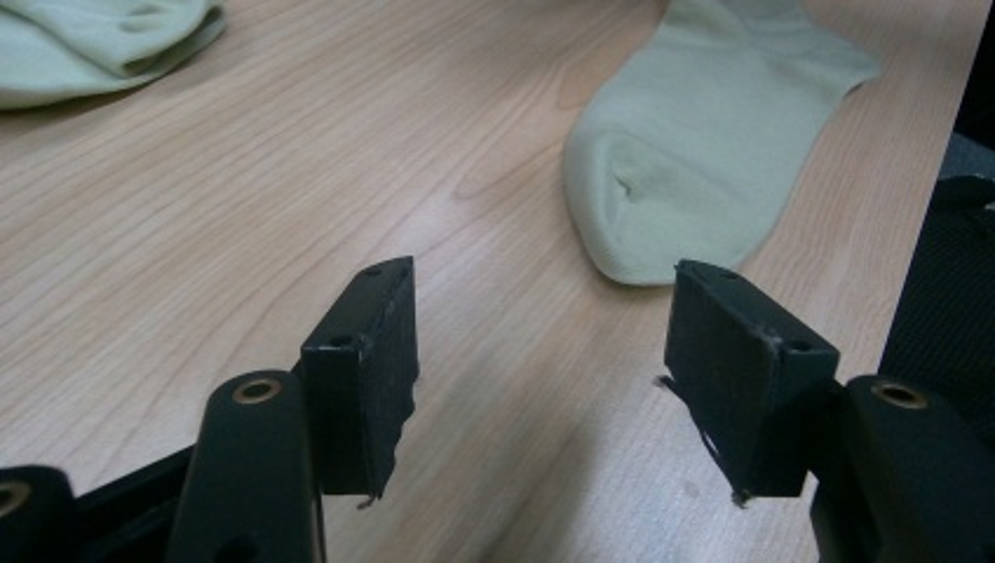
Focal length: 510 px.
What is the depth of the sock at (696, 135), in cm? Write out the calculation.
Actual size ≈ 7.7 cm
Edge pixels: (614, 79), (786, 196)
Size in pixels = sqrt((786 - 614)^2 + (196 - 79)^2) = 208 px
Distance = focal length * actual size / size in pixels = 510 * 7.7 / 208 = 18.9 cm
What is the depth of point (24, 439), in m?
0.11
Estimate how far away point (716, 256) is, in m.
0.15
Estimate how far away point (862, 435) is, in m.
0.06
